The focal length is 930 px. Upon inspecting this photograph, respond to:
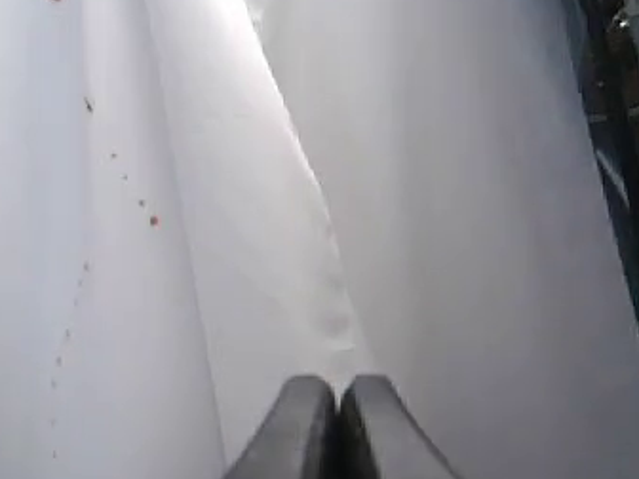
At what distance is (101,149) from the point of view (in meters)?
0.863

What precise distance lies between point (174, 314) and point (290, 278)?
0.393 ft

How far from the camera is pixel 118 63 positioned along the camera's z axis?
859mm

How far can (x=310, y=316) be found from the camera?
848 millimetres

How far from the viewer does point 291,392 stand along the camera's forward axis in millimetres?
108

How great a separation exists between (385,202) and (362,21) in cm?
18.5

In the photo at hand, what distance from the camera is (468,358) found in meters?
0.946

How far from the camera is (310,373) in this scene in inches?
33.22

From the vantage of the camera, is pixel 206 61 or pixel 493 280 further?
pixel 493 280

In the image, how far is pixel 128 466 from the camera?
2.885ft

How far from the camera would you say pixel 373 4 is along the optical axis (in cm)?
94.8

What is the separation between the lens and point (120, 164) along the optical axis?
865mm

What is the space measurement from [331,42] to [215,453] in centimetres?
42.1

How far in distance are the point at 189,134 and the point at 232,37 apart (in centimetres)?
9.7

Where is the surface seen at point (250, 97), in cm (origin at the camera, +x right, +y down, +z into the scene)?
(-6.3, -12.8, 84.7)

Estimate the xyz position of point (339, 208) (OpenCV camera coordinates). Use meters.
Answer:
(0.020, -0.032, 0.940)

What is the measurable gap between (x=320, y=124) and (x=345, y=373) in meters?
0.256

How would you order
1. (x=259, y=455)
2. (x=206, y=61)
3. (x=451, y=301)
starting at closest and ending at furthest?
(x=259, y=455) → (x=206, y=61) → (x=451, y=301)

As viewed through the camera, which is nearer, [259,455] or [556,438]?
[259,455]

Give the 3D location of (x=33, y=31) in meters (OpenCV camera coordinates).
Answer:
(-0.264, -0.192, 0.869)

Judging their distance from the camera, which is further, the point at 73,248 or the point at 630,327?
the point at 630,327

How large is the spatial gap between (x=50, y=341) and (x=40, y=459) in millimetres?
109

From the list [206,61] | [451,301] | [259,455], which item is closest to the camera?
[259,455]
